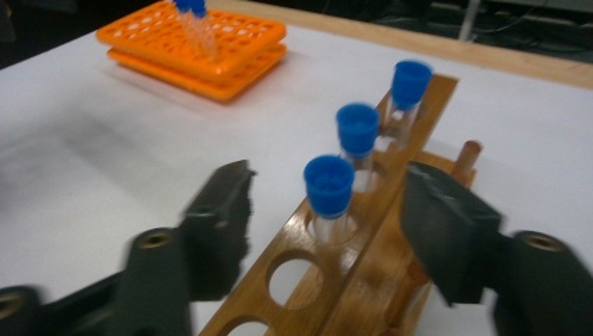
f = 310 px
In the real scene, the spot at pixel [139, 90] and the spot at pixel [144, 126] are separated by 0.082 metres, point to point.
Of the spot at pixel [139, 90] and the spot at pixel [506, 91], the one sitting further away is the spot at pixel [139, 90].
Seen from the camera, the spot at pixel [144, 126] lies at a depth of 0.332 metres.
Comparing how far the spot at pixel [207, 206] and the spot at pixel [106, 164] are from the camera, the nearer is the spot at pixel [207, 206].
